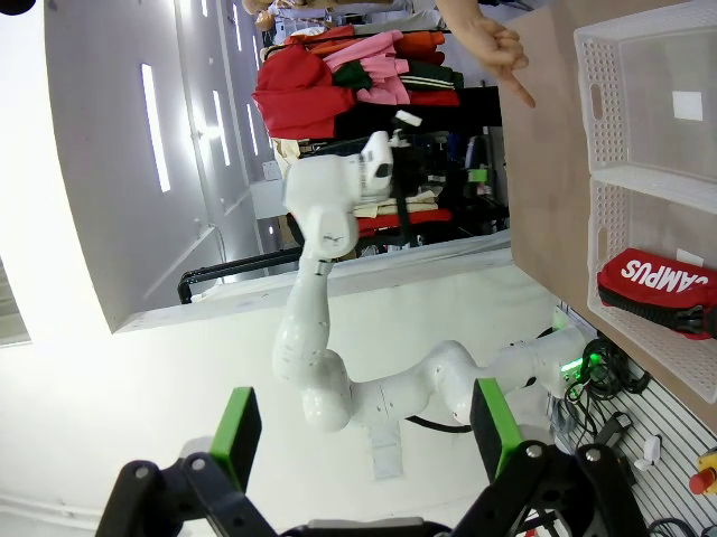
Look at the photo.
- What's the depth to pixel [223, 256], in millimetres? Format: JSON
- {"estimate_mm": 4126}
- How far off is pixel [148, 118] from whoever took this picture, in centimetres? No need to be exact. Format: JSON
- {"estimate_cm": 271}
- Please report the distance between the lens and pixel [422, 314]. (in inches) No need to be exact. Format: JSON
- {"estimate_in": 81}
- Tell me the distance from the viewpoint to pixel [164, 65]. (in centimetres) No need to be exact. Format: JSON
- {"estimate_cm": 306}
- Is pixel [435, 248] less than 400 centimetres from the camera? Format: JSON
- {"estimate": true}
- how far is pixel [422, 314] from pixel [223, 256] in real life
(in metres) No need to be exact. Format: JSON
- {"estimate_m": 2.75}
